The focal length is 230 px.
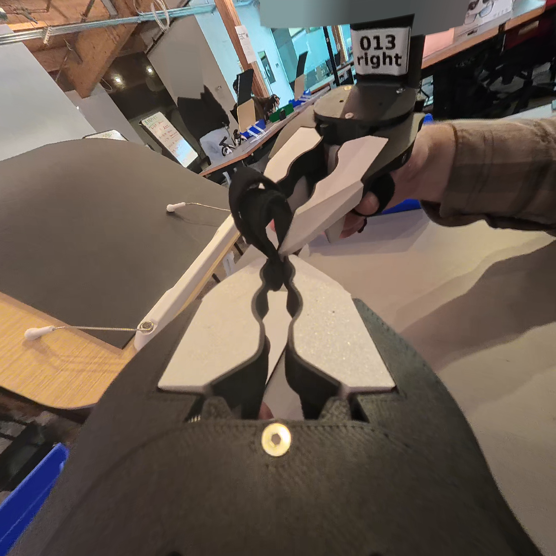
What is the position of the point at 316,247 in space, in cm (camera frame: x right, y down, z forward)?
(8.5, -6.7, 50.8)

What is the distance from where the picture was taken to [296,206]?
0.595ft

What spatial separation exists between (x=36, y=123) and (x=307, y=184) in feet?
16.081

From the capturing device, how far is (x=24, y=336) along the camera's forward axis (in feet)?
0.646

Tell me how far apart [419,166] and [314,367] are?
21.9cm

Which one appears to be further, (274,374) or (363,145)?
(274,374)

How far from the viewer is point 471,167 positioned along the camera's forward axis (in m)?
0.218

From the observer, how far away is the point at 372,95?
0.170 metres

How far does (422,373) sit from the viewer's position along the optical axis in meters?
0.066

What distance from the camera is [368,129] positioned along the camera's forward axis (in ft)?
0.522

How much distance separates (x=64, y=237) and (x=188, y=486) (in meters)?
0.317

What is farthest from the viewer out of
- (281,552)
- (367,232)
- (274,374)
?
(367,232)

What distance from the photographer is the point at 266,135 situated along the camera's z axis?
2.334m

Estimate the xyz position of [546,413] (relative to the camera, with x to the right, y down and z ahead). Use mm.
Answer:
(218, 110, 189)

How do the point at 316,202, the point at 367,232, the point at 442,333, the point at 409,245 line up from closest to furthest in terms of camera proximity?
the point at 316,202
the point at 442,333
the point at 409,245
the point at 367,232

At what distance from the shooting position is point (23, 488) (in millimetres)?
249

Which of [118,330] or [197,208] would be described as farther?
[197,208]

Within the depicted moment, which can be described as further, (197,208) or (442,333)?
(197,208)

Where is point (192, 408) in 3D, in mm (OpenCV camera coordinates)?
(-22, 33, 59)

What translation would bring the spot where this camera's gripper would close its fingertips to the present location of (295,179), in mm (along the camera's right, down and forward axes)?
(12, -60, 24)

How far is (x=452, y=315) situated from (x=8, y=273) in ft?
1.533

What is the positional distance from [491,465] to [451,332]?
12.1 centimetres

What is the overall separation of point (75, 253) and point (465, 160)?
1.314 ft

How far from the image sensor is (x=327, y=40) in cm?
285.8

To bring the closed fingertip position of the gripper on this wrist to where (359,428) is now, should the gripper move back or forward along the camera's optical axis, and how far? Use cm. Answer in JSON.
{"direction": "back", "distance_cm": 9.2}

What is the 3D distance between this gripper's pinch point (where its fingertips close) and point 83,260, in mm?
232

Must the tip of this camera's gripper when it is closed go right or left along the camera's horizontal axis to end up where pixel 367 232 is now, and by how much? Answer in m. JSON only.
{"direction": "right", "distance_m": 0.178}
